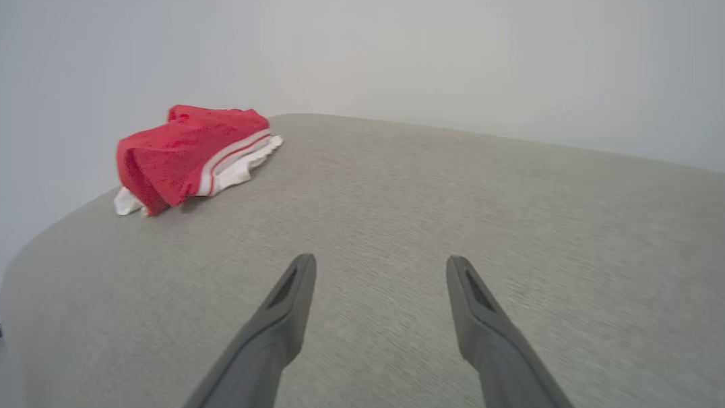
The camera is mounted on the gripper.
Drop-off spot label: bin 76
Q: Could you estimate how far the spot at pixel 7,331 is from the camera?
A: 30.7cm
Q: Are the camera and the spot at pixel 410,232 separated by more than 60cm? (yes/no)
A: no
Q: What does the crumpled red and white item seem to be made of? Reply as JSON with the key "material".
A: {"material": "fabric"}
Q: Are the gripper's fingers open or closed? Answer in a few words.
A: They are open.
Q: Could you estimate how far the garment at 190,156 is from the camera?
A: 36.6cm
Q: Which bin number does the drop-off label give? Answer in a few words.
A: Bin 76
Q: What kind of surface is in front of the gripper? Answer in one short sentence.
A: It is a mostly bare, flat grey surface with a pale wall behind it.
